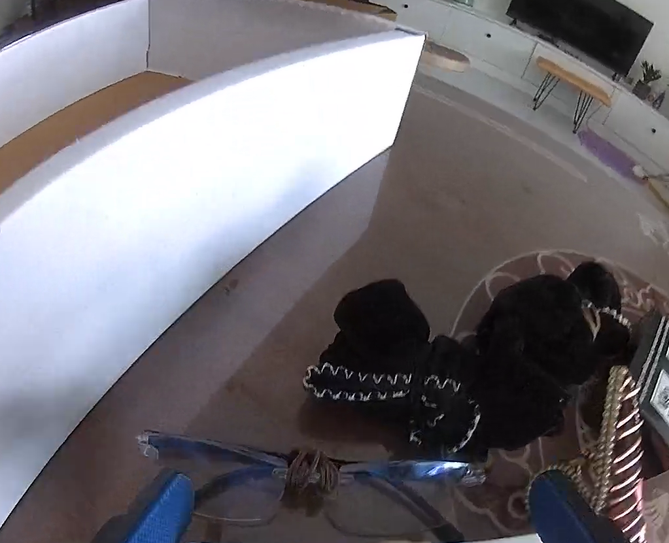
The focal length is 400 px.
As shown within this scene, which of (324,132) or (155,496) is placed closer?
(155,496)

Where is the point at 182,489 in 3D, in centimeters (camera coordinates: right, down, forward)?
(-4.5, 5.9, 9.7)

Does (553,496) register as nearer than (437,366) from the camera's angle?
Yes

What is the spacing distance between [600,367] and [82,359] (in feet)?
0.846

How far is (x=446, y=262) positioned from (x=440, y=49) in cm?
257.8

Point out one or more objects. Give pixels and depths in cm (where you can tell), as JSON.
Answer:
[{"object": "dark glass-topped table", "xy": [251, 376]}, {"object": "black carton", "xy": [665, 381], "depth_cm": 16.1}, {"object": "beaded hair clip", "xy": [619, 440], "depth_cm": 10.8}, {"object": "long white tray", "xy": [120, 219], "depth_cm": 12.4}]

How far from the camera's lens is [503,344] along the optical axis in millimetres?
148

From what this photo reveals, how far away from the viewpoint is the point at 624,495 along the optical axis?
105 millimetres

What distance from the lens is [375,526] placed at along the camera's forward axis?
13.3 centimetres

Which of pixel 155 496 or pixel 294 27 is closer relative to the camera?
pixel 155 496

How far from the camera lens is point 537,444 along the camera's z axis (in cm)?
16.5

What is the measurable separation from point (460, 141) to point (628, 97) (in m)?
2.468

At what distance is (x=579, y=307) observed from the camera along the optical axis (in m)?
0.179

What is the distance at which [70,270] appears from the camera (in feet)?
0.370

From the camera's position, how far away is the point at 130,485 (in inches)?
5.10

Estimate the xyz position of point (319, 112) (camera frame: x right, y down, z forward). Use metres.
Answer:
(-0.009, -0.086, 0.204)

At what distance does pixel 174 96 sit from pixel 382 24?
0.612 feet

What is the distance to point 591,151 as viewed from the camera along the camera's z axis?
1.832 m
